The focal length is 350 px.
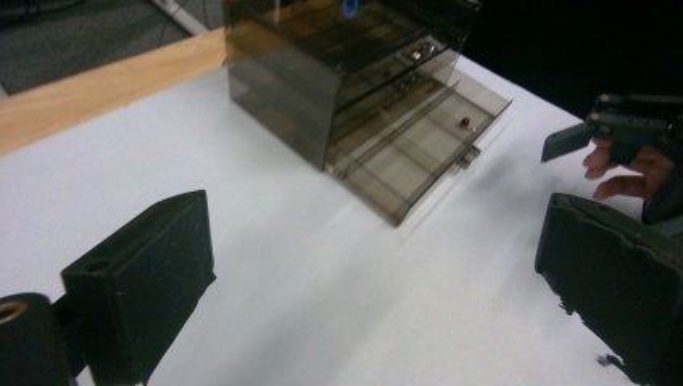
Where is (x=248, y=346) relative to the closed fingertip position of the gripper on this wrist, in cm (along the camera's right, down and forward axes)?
(-6.9, 9.0, 10.9)

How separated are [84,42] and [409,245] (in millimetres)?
1626

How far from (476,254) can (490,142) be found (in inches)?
6.15

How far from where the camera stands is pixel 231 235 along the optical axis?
0.267 meters

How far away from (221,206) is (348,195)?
0.354ft

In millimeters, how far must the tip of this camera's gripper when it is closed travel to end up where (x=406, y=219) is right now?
199

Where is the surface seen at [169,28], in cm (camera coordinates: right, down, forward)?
(-74.3, -71.6, 150.2)

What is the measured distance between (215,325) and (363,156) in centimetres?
19.8

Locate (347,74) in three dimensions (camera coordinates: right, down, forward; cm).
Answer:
(0.4, -8.5, 24.9)

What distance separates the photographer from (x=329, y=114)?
274 millimetres

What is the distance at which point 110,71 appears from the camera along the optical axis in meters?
0.377

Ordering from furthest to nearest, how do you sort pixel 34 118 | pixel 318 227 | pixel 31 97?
1. pixel 31 97
2. pixel 34 118
3. pixel 318 227

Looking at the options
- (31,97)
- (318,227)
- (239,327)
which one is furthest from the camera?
(31,97)

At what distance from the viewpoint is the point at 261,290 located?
9.67 inches

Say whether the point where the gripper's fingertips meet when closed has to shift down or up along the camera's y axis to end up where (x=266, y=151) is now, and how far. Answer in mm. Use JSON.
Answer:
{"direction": "up", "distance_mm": 46}

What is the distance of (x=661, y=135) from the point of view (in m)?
0.255

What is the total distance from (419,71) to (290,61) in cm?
14.4

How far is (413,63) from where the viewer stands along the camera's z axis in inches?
12.87

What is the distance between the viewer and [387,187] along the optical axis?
0.289 m

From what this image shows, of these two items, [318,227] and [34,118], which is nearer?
[318,227]

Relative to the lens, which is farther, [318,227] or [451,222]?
[451,222]

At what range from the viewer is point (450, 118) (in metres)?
0.407

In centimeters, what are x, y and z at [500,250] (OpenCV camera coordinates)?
(13.8, 5.0, 30.4)

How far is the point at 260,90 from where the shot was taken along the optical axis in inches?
12.48

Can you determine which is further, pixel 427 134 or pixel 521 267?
pixel 427 134

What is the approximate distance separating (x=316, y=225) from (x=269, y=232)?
0.124 feet

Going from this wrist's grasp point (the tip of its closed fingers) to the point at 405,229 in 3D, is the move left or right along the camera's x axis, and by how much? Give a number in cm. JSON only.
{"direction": "right", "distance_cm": 4.5}
